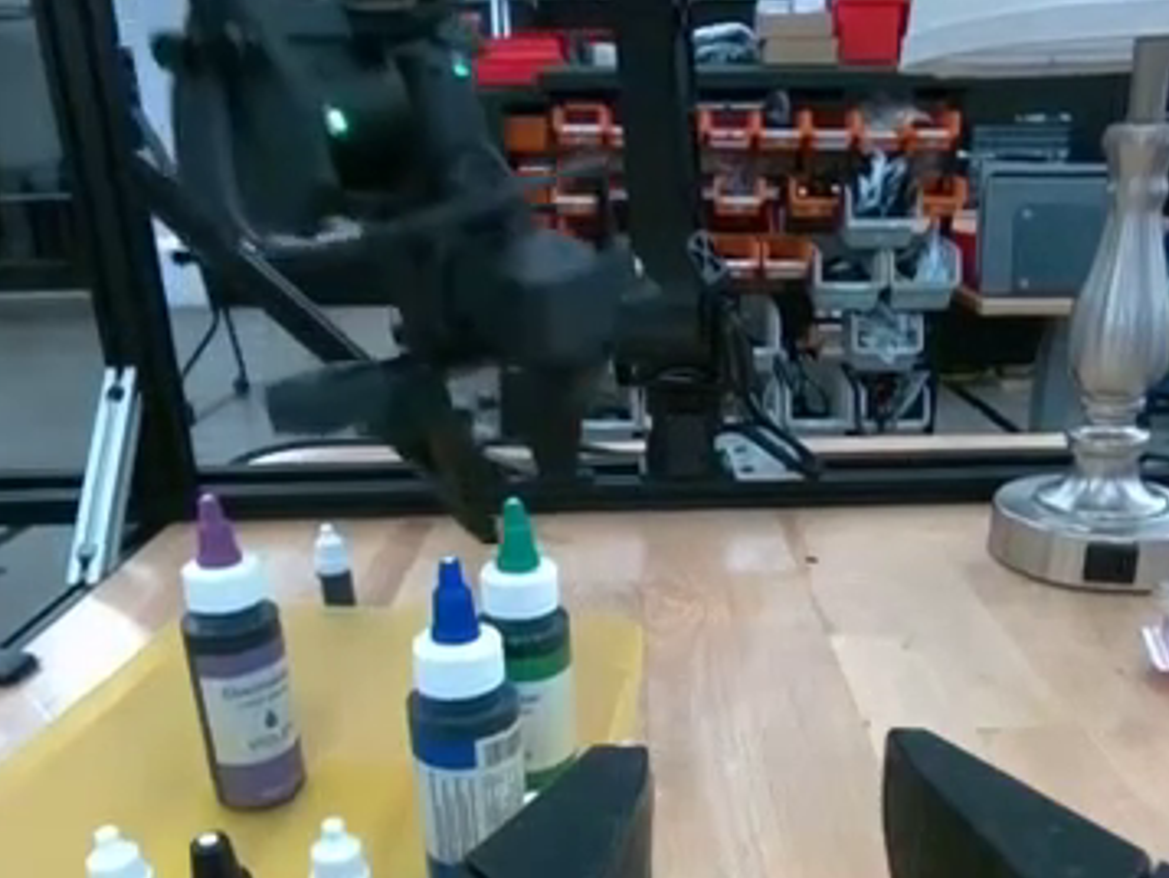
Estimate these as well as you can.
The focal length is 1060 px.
Input: Someone told to hand over the right one of the lamp and the blue-tipped bottle seen at [460, 702], as seen in this photo, gives the lamp. Was that wrong?
Output: no
Input: Told to pick the object farther left in the photo, which should the robot choose: the green-tipped bottle seen at [519, 581] or the purple bottle seen at [227, 627]?
Output: the purple bottle
Input: Sweeping a ruler's edge top-to-bottom across the picture, which object does it meet first, the blue-tipped bottle seen at [460, 702] or the lamp?
Output: the lamp
Input: In a Cartesian frame with y pointing up over the image, would subtracting the y of the blue-tipped bottle seen at [460, 702] from the y of the lamp give a positive or negative number?
Output: positive
Input: From the camera's view, is the claim 'the purple bottle seen at [227, 627] is not right of the lamp' mistaken?
Output: no
